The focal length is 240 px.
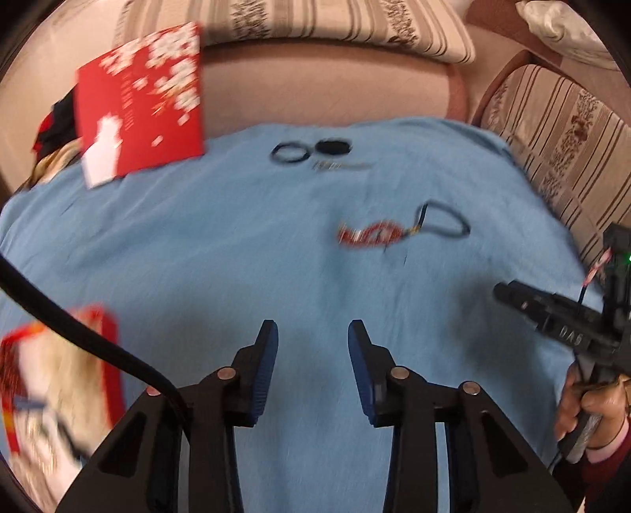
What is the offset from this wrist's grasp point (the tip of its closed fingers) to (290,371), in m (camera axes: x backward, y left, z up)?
(-0.041, 0.018, -0.047)

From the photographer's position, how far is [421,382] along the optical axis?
70mm

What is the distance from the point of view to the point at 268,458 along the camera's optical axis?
0.433 ft

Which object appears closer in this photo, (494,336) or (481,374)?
(481,374)

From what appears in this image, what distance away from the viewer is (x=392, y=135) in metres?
0.394

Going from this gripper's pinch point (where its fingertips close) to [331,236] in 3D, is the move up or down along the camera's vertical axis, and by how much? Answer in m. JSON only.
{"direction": "up", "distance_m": 0.063}

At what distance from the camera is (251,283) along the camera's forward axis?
0.683ft

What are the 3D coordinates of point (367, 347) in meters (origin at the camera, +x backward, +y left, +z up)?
(-0.095, -0.022, -0.034)

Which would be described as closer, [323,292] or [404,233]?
[323,292]

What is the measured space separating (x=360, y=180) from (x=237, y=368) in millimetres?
280

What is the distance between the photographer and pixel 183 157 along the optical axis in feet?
1.014

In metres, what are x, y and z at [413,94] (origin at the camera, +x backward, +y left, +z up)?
(-0.397, -0.217, 0.369)

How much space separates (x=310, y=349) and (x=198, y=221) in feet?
0.587

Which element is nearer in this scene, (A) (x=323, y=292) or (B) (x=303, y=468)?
(B) (x=303, y=468)

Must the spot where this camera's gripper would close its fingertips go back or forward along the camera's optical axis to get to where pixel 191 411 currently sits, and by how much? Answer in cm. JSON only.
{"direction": "back", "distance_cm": 7.4}

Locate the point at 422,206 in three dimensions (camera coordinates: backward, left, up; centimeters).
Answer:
(-28.2, -13.9, 7.3)

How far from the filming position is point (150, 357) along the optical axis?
16.3 centimetres

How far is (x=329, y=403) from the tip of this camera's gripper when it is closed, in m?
0.077

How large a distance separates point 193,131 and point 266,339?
1.114 ft

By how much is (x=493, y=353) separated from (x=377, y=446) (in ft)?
0.486

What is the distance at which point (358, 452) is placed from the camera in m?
0.139

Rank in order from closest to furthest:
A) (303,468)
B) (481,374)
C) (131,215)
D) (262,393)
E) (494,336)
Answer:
(262,393)
(303,468)
(481,374)
(494,336)
(131,215)

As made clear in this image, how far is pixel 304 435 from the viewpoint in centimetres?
14.5

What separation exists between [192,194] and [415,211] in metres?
0.277

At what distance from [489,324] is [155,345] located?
325 millimetres

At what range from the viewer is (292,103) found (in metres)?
0.382

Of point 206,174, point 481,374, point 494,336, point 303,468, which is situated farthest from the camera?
point 206,174
